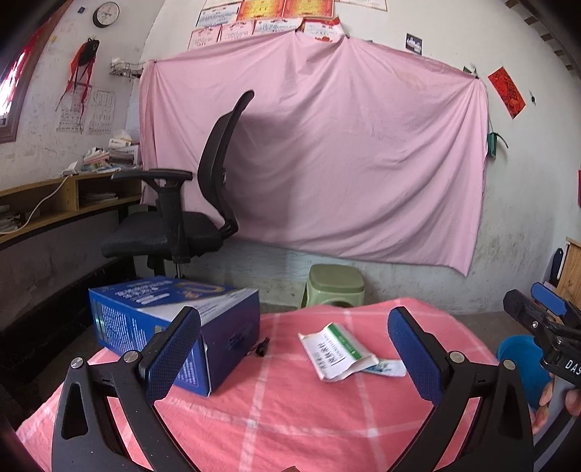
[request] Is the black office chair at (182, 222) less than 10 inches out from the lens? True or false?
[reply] false
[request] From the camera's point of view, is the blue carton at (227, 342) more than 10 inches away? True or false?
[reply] false
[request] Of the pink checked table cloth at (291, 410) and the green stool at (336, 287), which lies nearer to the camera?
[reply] the pink checked table cloth
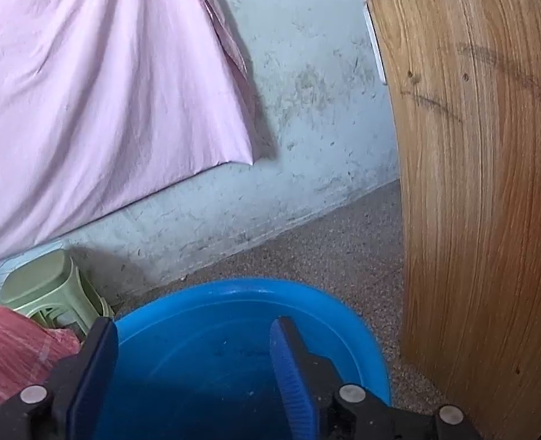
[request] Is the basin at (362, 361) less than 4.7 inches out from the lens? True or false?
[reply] false
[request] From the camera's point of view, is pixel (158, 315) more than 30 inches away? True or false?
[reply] false
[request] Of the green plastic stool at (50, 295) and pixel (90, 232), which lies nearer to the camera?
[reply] the green plastic stool at (50, 295)
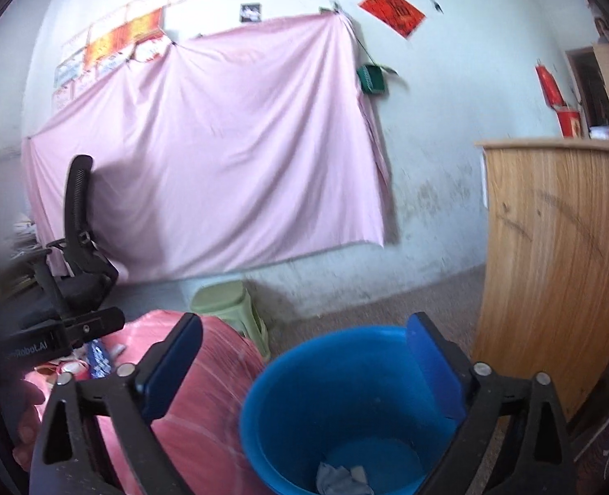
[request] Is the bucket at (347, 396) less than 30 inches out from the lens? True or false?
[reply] true
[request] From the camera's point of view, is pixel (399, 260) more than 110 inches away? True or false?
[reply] false
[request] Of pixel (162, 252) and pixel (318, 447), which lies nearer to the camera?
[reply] pixel (318, 447)
